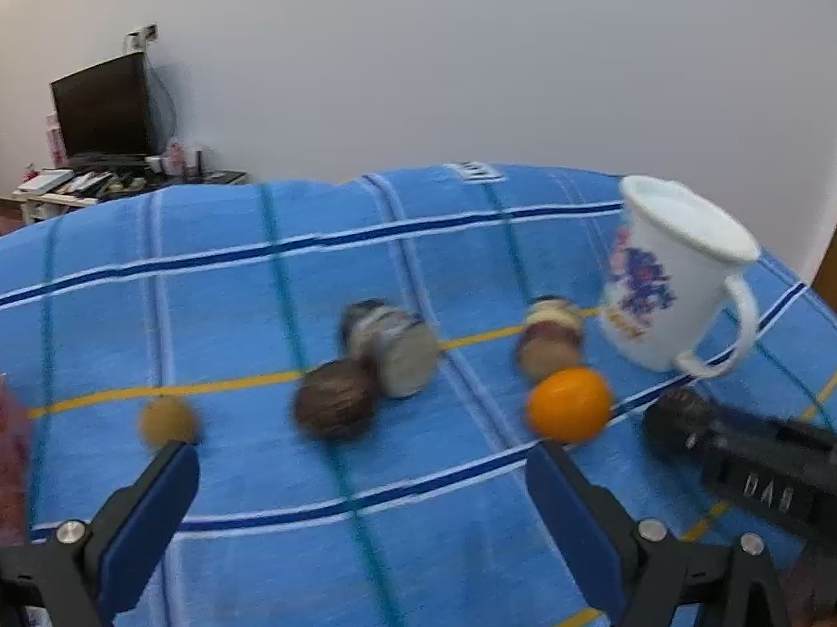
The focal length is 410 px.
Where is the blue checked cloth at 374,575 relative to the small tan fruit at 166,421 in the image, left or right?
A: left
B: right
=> B
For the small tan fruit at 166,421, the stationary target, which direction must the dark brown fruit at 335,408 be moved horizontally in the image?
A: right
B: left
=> B
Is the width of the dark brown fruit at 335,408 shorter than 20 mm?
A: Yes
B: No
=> B
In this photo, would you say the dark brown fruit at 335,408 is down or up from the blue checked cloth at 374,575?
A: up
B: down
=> A
